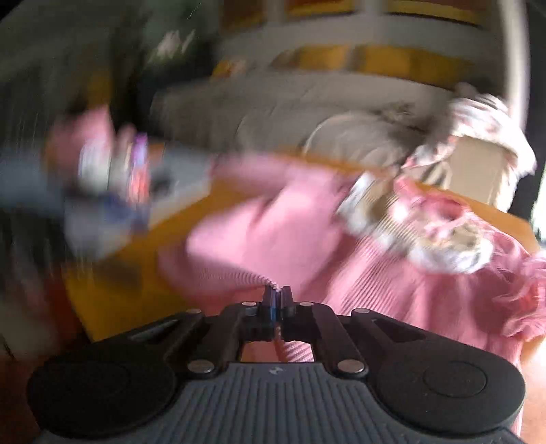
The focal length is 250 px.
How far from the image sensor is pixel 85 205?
0.199 meters

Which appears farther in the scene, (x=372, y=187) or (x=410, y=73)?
(x=410, y=73)

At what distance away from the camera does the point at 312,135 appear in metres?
1.144

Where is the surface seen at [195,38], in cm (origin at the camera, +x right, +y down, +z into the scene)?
(-94.4, -223.8, 217.5)

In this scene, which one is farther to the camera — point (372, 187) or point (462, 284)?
point (372, 187)

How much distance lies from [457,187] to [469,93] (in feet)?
2.222

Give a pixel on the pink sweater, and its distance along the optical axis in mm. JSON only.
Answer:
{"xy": [307, 239], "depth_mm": 304}

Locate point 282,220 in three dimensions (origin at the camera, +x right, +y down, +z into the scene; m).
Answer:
(0.007, -0.015, 0.328)

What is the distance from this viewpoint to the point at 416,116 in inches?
45.45

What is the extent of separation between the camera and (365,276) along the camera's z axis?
0.762ft

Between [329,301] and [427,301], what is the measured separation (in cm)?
10.1

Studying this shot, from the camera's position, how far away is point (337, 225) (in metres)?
0.319

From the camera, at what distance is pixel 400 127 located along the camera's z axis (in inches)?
44.28

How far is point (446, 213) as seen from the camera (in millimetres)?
327

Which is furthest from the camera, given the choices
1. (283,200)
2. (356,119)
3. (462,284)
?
(356,119)

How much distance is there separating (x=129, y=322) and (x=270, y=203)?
0.226m

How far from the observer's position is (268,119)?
1.388m

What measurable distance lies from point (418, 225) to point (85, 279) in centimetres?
43.6
